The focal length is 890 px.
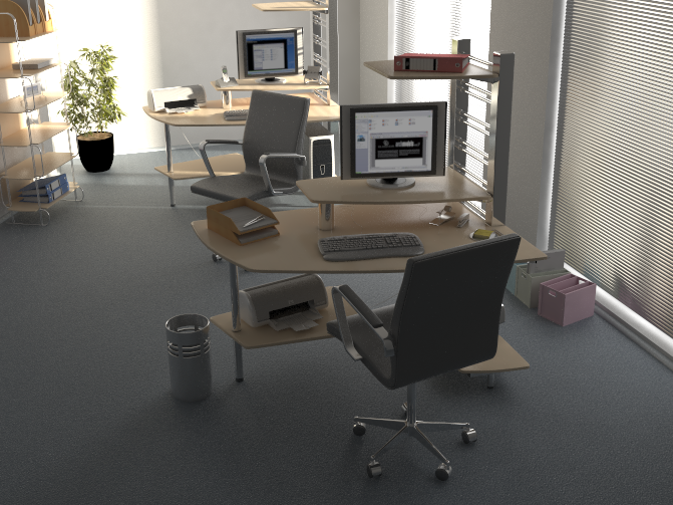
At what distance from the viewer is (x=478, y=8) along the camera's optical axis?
6253mm

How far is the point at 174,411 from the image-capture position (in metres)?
4.20

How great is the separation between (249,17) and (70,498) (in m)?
5.68

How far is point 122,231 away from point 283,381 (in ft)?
8.17

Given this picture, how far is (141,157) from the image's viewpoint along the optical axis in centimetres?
825

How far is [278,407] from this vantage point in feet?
13.9

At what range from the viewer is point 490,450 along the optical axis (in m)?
3.91

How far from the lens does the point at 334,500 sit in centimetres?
359

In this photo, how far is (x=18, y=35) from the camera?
20.4 ft

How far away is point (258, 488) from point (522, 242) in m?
1.63

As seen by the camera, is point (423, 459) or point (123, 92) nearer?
point (423, 459)

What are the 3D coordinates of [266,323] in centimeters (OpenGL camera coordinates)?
(-35, -35, -437)

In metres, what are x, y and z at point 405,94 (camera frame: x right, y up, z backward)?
(0.61, 1.39, -7.84)

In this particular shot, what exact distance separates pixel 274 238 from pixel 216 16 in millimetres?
4548

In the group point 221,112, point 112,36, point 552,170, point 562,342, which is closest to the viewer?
point 562,342

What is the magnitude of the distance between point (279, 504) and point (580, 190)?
9.08 ft

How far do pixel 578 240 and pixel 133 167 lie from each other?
420 centimetres

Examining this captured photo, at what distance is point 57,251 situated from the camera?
6.08 meters

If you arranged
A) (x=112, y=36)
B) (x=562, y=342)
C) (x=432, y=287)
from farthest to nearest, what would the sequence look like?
(x=112, y=36)
(x=562, y=342)
(x=432, y=287)

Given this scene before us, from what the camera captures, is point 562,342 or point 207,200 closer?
point 562,342

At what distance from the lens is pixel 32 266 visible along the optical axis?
5833 millimetres

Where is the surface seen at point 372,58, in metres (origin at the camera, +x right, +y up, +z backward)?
(0.34, 1.83, -8.37)
